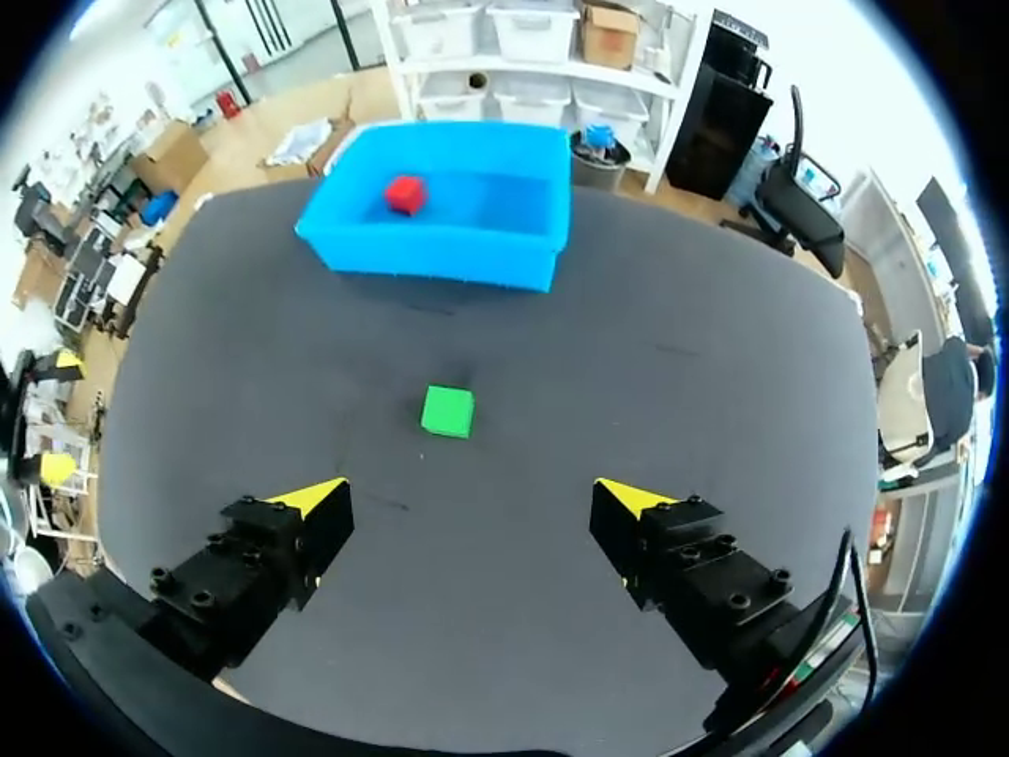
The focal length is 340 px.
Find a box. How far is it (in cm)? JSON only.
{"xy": [434, 253], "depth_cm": 25.1}
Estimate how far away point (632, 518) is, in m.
0.079
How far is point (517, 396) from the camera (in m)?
0.248
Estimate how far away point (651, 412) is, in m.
0.237
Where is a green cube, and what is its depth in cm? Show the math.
Location: (446, 413)
Edges: (423, 408), (473, 415)
Size in pixels = sqrt((473 - 423)**2 + (415 - 408)**2) = 50 px
Real size ~ 3.4 cm
Distance = focal length * real size / size in pixels = 340 * 3.4 / 50 = 23.1 cm
